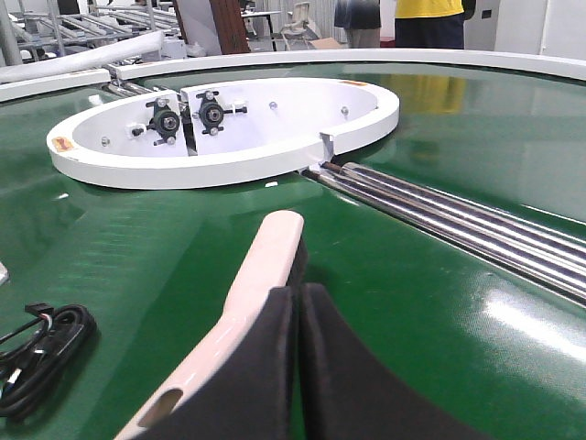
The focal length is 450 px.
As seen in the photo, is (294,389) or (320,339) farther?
(294,389)

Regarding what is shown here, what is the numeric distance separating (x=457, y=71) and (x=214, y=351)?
1.218 meters

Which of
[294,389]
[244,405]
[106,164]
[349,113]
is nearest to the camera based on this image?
[244,405]

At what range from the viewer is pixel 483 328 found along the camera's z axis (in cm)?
34.1

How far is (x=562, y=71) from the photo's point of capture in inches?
43.31

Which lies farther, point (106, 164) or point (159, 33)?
point (159, 33)

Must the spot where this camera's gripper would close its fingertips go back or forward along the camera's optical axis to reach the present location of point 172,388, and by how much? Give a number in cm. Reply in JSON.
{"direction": "forward", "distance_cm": 8.1}

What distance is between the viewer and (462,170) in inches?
24.67

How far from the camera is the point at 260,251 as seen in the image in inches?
14.13

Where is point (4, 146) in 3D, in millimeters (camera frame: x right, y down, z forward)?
(-548, -114, 857)

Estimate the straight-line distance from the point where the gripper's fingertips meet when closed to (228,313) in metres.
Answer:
0.177

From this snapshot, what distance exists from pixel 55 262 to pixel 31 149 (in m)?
0.451

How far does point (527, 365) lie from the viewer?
1.005ft

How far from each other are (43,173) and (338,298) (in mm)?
549

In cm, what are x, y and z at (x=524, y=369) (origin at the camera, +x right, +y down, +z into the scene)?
(15.0, 10.7, 30.3)

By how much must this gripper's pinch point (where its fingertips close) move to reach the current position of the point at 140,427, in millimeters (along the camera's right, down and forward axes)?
(-60, 55, 56)

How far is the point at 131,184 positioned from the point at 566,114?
0.751 metres

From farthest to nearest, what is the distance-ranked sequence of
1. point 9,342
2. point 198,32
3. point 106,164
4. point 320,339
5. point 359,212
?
point 198,32 → point 106,164 → point 359,212 → point 9,342 → point 320,339

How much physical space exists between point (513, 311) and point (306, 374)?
0.999 ft

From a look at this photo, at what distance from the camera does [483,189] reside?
566 millimetres

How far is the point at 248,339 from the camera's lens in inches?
3.45

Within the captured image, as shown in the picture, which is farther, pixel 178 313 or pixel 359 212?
pixel 359 212

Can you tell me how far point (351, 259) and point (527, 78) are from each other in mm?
925

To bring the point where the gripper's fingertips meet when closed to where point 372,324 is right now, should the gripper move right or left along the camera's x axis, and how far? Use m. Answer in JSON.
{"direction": "right", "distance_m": 0.059}

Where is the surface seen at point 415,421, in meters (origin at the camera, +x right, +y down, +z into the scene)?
(0.016, 0.029, 0.063)

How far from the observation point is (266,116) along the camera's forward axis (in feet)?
3.647

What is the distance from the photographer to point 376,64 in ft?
4.768
